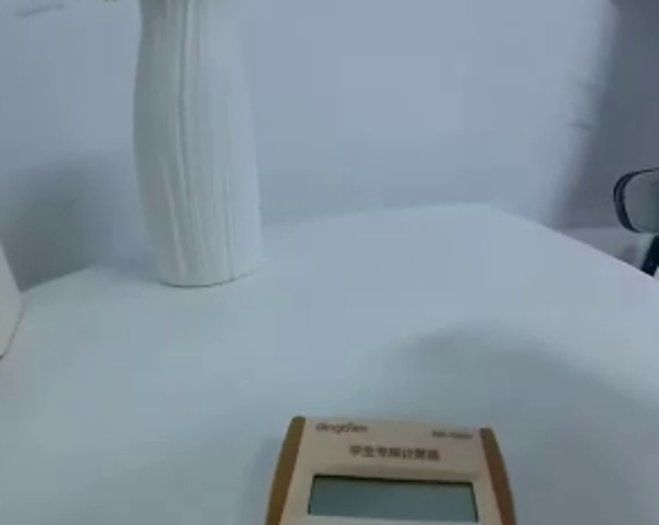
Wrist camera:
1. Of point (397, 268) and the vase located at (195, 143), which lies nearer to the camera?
The vase located at (195, 143).
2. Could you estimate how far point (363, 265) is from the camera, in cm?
Roughly 31.6 cm.
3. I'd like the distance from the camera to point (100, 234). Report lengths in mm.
Roughly 423 mm.
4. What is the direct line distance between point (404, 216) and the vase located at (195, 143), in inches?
Roughly 12.2 in.
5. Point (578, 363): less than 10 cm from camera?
No.
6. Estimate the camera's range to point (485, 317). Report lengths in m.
Roughly 0.234 m.
